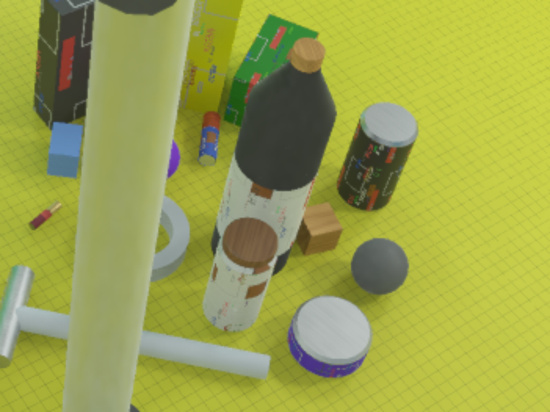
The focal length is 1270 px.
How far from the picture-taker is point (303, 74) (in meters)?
1.186

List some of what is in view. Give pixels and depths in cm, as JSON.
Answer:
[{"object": "battery", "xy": [209, 138], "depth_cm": 148.0}, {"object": "box", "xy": [213, 27], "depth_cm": 142.5}, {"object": "jar", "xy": [240, 274], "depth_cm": 125.9}, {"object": "ball", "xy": [379, 267], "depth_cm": 136.7}]

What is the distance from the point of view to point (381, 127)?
1402 millimetres

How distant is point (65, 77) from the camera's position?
55.52 inches

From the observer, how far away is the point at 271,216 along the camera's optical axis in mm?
1305

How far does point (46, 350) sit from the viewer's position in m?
1.285

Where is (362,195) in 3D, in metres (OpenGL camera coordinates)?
(0.099, 0.013, -1.459)

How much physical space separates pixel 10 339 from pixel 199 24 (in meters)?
0.418

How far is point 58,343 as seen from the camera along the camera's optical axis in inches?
50.87

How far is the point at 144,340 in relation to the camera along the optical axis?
128.7 cm

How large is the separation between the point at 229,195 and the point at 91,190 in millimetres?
519

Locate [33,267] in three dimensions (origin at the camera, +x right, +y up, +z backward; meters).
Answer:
(-0.258, -0.066, -1.345)

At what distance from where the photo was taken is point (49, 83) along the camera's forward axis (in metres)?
1.419
